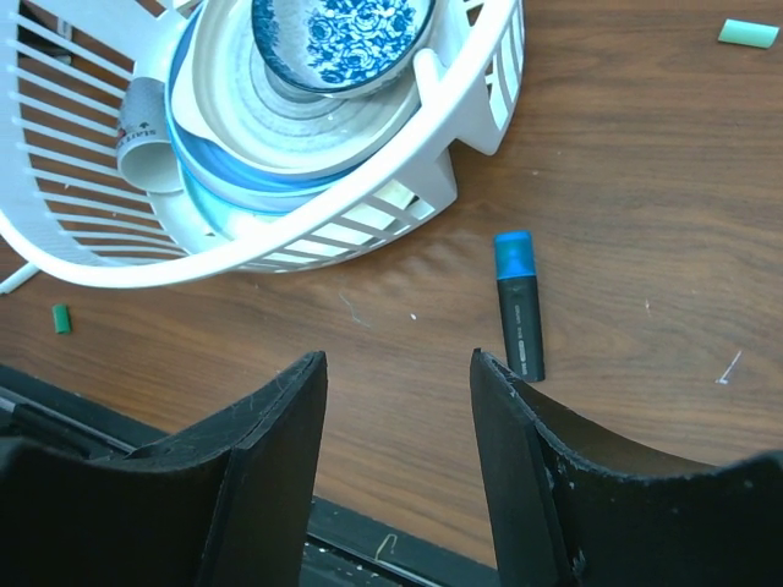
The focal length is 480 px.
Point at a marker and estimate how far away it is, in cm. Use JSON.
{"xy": [518, 284], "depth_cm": 33.2}
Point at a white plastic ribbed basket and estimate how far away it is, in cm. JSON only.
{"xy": [164, 237], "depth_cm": 43.3}
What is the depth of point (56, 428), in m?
0.503
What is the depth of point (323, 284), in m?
0.406
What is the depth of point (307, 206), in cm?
22.9
